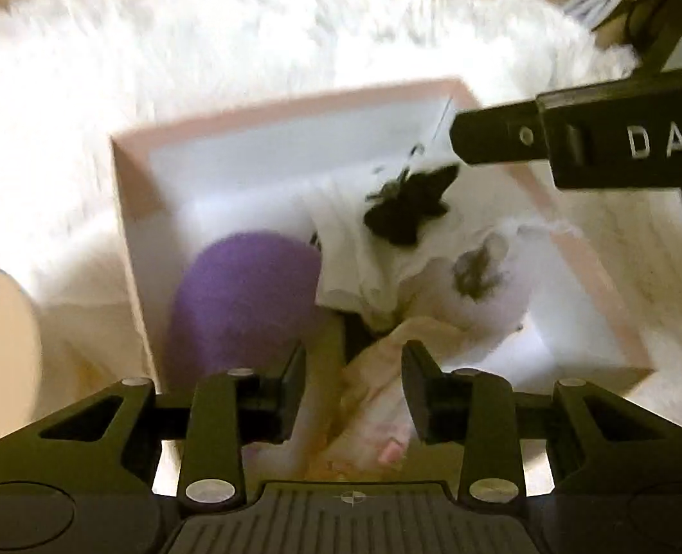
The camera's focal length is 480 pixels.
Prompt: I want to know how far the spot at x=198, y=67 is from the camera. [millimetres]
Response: 253 millimetres

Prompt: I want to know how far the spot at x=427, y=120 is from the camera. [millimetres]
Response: 288 millimetres

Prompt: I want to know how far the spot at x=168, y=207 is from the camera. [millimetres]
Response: 261 millimetres

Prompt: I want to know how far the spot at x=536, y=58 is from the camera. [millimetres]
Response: 351 millimetres

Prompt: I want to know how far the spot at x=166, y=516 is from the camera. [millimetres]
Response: 59 millimetres

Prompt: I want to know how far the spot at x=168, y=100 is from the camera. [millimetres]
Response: 248 millimetres

